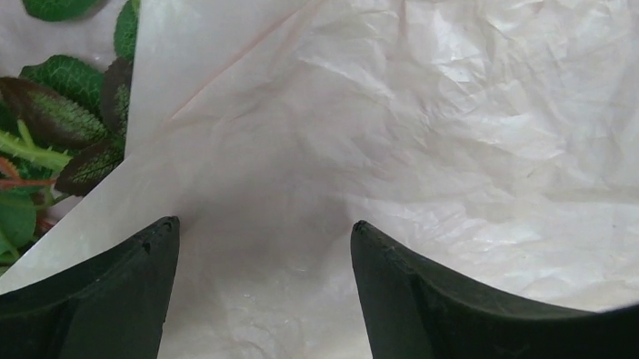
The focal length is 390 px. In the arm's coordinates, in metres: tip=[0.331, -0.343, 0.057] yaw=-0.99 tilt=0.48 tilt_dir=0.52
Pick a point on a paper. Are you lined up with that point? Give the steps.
Paper: at (435, 110)
Going straight down, the gripper lands at: (262, 222)
Error right in the image: about 0.058 m
Error up in the image: about 0.045 m
Image right, in the arm's axes = (cos(yaw), sin(yaw)) = (cos(-0.99), sin(-0.99)) = (0.549, -0.836)
Image up, in the arm's axes = (-sin(yaw), cos(yaw)) = (0.836, 0.549)
Move = error right * image right + error up * image up = 0.058 * (0.549, -0.836) + 0.045 * (0.836, 0.549) = (0.069, -0.024) m
New position = tip + move = (0.331, -0.343) + (0.069, -0.024) = (0.400, -0.367) m
Length of the move = sqrt(0.069^2 + (-0.024)^2) = 0.073 m
Lined up (within 0.02 m)? 0.073 >= 0.02, so no
